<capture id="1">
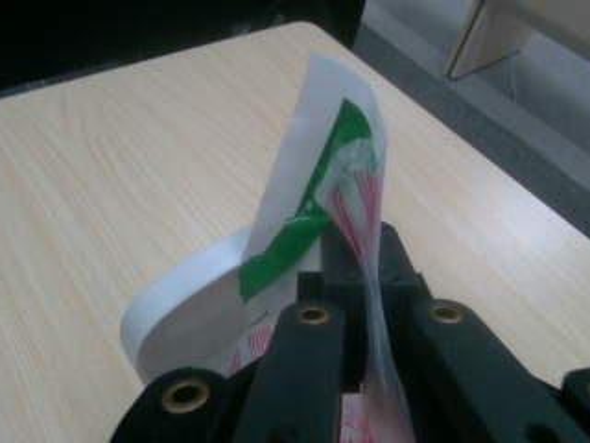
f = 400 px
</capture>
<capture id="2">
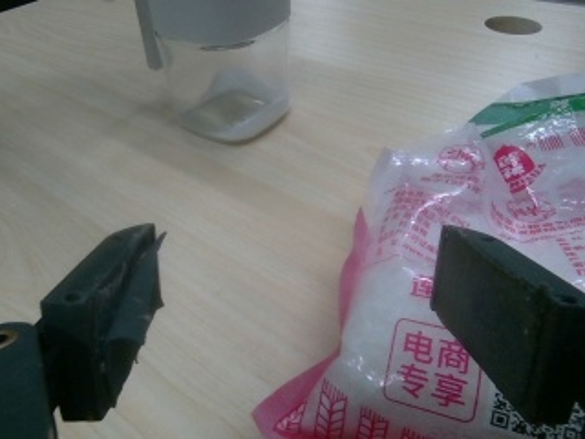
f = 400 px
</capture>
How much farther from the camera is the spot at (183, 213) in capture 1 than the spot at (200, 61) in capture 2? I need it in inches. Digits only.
5

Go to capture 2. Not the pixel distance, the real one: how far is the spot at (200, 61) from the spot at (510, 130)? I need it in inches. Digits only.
7

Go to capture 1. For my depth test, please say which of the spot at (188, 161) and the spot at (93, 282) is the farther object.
spot at (188, 161)

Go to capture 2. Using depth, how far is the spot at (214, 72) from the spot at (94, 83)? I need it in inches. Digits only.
7

